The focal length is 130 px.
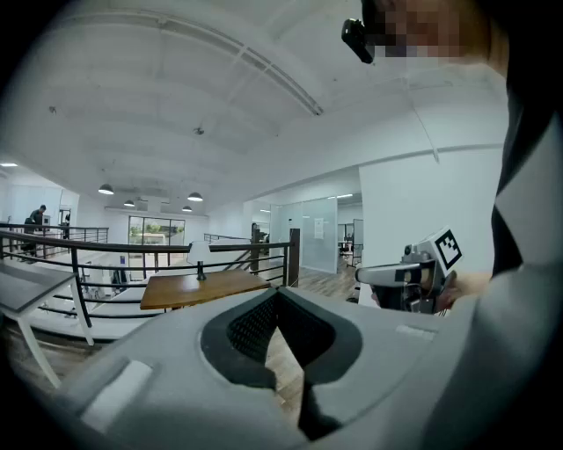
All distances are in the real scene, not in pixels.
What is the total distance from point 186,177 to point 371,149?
6284 mm

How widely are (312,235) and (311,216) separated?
663mm

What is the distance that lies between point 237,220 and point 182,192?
395.0cm

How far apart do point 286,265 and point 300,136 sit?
2558 mm

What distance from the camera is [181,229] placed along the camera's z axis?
5.826 metres

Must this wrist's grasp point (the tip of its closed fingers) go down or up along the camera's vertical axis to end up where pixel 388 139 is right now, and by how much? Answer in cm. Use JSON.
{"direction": "up", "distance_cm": 118.5}

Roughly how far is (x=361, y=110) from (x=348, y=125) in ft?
1.131

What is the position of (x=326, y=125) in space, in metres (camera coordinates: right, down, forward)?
(0.816, -1.760, 1.976)

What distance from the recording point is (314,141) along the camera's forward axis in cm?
216.6

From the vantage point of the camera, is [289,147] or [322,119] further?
[289,147]

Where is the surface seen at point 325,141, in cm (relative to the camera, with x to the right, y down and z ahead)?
(77.0, -140.8, 200.2)

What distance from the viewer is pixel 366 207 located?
162.9cm

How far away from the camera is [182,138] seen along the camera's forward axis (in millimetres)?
2773

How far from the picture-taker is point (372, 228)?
1.561 metres

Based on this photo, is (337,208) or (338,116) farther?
(337,208)

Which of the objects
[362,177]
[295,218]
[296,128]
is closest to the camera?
[362,177]

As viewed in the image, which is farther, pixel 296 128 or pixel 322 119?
pixel 296 128

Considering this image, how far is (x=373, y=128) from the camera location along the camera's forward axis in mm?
1435

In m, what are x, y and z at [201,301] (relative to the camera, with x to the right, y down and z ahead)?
(-0.552, 0.535, 0.760)

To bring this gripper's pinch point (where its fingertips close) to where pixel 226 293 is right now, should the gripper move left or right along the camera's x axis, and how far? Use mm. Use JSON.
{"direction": "left", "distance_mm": 433}

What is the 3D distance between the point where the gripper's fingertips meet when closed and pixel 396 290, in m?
0.195

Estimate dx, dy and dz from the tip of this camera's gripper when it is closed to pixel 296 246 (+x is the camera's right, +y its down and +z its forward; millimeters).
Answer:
(300, 387, 2415)

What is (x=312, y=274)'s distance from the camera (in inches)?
146.31

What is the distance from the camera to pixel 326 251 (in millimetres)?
4016

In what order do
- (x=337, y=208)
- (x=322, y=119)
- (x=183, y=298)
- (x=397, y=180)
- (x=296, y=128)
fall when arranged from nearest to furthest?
(x=183, y=298) → (x=397, y=180) → (x=322, y=119) → (x=296, y=128) → (x=337, y=208)

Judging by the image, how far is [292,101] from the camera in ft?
6.619

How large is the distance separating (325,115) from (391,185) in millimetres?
1727
